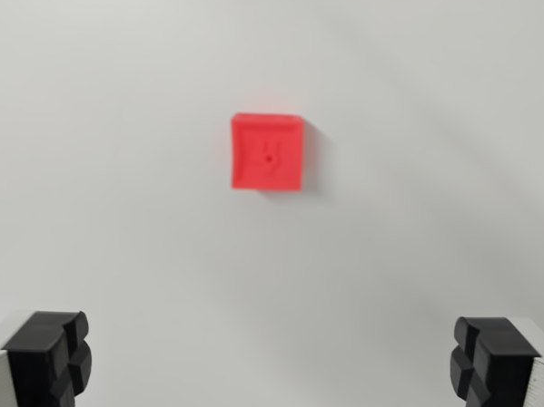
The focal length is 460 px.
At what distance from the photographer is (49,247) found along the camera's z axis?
1.368ft

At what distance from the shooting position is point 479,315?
17.03 inches

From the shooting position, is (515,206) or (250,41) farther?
(515,206)

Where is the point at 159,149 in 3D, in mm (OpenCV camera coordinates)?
(-96, -46, 393)

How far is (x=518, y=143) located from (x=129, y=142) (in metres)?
0.329

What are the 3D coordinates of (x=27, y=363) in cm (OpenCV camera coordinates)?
(-4.6, 3.0, 8.9)

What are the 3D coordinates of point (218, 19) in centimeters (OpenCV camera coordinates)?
(-4.2, -14.5, 36.5)

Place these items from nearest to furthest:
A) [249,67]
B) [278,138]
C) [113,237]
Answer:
[278,138], [249,67], [113,237]

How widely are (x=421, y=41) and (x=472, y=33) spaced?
0.040 meters

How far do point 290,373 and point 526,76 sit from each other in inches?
13.38

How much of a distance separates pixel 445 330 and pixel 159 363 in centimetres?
27.7

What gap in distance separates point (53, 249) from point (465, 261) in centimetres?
37.2

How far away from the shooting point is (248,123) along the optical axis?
342 mm

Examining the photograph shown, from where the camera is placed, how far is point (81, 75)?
0.378 m

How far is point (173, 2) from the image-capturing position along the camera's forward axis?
362mm

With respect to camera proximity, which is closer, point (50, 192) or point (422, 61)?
point (422, 61)

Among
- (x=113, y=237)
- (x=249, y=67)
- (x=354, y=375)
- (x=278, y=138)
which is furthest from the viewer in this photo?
(x=354, y=375)

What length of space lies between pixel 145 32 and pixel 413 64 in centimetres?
21.6

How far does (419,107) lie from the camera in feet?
1.253

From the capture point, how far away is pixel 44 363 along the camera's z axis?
0.089 m

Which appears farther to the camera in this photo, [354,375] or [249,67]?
[354,375]

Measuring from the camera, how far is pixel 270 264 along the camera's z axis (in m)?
0.421

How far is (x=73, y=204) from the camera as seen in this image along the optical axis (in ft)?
1.333
